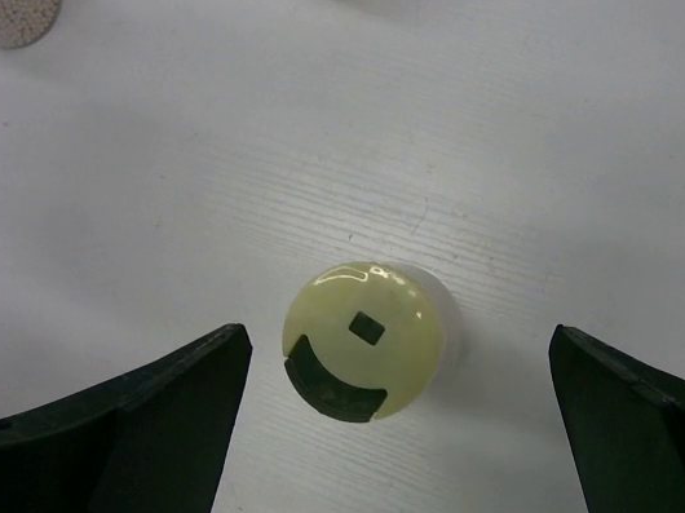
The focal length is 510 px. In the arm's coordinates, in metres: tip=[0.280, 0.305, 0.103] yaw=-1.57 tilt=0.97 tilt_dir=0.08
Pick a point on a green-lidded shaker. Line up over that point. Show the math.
Green-lidded shaker: at (363, 341)
Spot straight below the gripper: (396, 336)
Error right in the picture ≈ -0.009 m
Error up in the picture ≈ -0.001 m
Picture right, in the arm's axes = (cos(yaw), sin(yaw)) = (cos(-1.57), sin(-1.57)) = (0.001, -1.000)
Picture up, in the arm's axes = (-sin(yaw), cos(yaw)) = (1.000, 0.001)
Move = error right × picture right + error up × picture up = -0.009 × (0.001, -1.000) + (-0.001) × (1.000, 0.001) = (-0.001, 0.009) m
New position = tip + move = (0.280, 0.305) + (-0.001, 0.009) = (0.279, 0.314) m
Length of the move = √((-0.001)² + 0.009²) = 0.009 m
Lined up already (within 0.02 m)? 0.009 < 0.02, so yes
